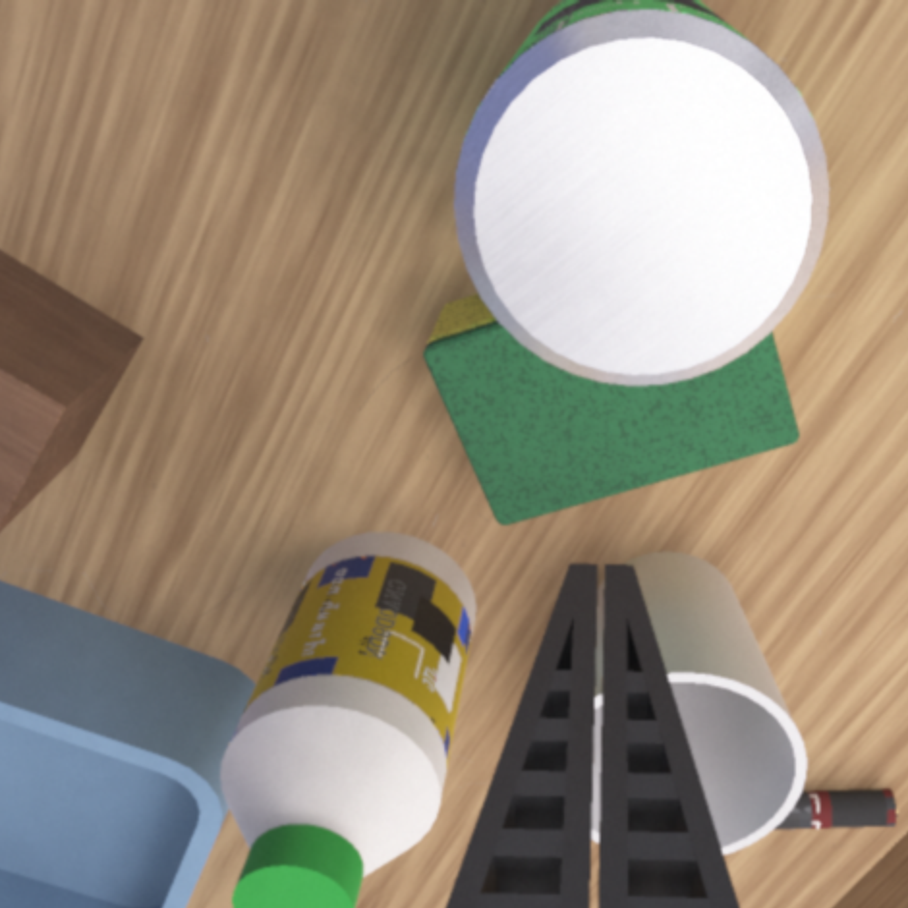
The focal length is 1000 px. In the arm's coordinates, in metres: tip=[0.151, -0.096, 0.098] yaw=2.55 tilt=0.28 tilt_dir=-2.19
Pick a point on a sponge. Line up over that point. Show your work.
Sponge: pixel (588, 425)
Where the gripper would land: (603, 374)
Gap right in the picture ≈ -0.003 m
Gap up in the picture ≈ -0.050 m
Picture right, in the arm's axes = (cos(yaw), sin(yaw)) = (cos(2.55), sin(2.55)) = (-0.830, 0.558)
Picture up, in the arm's axes = (-sin(yaw), cos(yaw)) = (-0.558, -0.830)
Move = gap right · picture right + gap up · picture up = -0.003 · (-0.830, 0.558) + (-0.050) · (-0.558, -0.830) = (0.030, 0.040) m
New position = tip + move = (0.151, -0.096) + (0.030, 0.040) = (0.181, -0.056) m
Distance to move = √(0.030² + 0.040²) = 0.050 m
Already lined up (within 0.02 m)? 0.050 ≥ 0.02, so no
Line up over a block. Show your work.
Block: pixel (41, 381)
Where the gripper would land: (603, 374)
Gap right in the picture ≈ -0.150 m
Gap up in the picture ≈ -0.037 m
Picture right, in the arm's axes = (cos(yaw), sin(yaw)) = (cos(2.55), sin(2.55)) = (-0.830, 0.558)
Picture up, in the arm's axes = (-sin(yaw), cos(yaw)) = (-0.558, -0.830)
Move = gap right · picture right + gap up · picture up = -0.150 · (-0.830, 0.558) + (-0.037) · (-0.558, -0.830) = (0.145, -0.053) m
New position = tip + move = (0.151, -0.096) + (0.145, -0.053) = (0.296, -0.149) m
Distance to move = √(0.145² + (-0.053)²) = 0.154 m
Already lined up (within 0.02 m)? 0.154 ≥ 0.02, so no
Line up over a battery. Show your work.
Battery: pixel (841, 810)
Where the gripper would land: (603, 374)
Gap right in the picture ≈ 0.097 m
Gap up in the picture ≈ -0.229 m
Picture right, in the arm's axes = (cos(yaw), sin(yaw)) = (cos(2.55), sin(2.55)) = (-0.830, 0.558)
Picture up, in the arm's axes = (-sin(yaw), cos(yaw)) = (-0.558, -0.830)
Move = gap right · picture right + gap up · picture up = 0.097 · (-0.830, 0.558) + (-0.229) · (-0.558, -0.830) = (0.047, 0.244) m
New position = tip + move = (0.151, -0.096) + (0.047, 0.244) = (0.198, 0.148) m
Distance to move = √(0.047² + 0.244²) = 0.248 m
Already lined up (within 0.02 m)? 0.248 ≥ 0.02, so no
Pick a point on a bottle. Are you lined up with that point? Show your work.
Bottle: pixel (348, 729)
Where the gripper would land: (603, 374)
Gap right in the picture ≈ -0.065 m
Gap up in the picture ≈ -0.116 m
Picture right, in the arm's axes = (cos(yaw), sin(yaw)) = (cos(2.55), sin(2.55)) = (-0.830, 0.558)
Picture up, in the arm's axes = (-sin(yaw), cos(yaw)) = (-0.558, -0.830)
Move = gap right · picture right + gap up · picture up = -0.065 · (-0.830, 0.558) + (-0.116) · (-0.558, -0.830) = (0.119, 0.060) m
New position = tip + move = (0.151, -0.096) + (0.119, 0.060) = (0.270, -0.036) m
Distance to move = √(0.119² + 0.060²) = 0.133 m
Lined up (within 0.02 m)? 0.133 ≥ 0.02, so no
